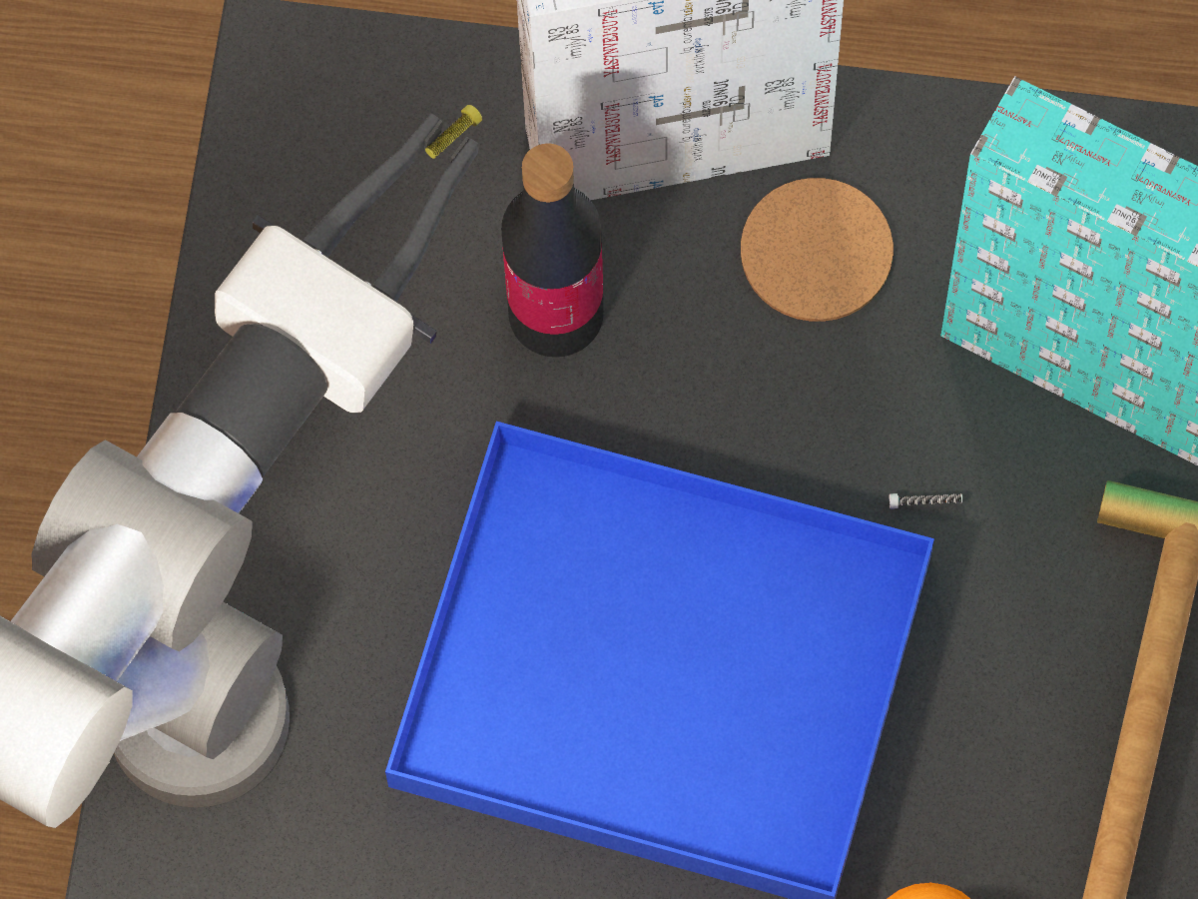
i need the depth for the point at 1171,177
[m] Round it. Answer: 2.5 metres.
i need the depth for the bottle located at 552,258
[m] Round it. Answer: 2.7 metres.
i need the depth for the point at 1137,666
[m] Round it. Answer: 2.7 metres.
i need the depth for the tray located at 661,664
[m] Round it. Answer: 2.7 metres.
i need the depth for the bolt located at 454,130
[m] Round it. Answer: 2.6 metres.
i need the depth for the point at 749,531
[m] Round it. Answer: 2.8 metres.
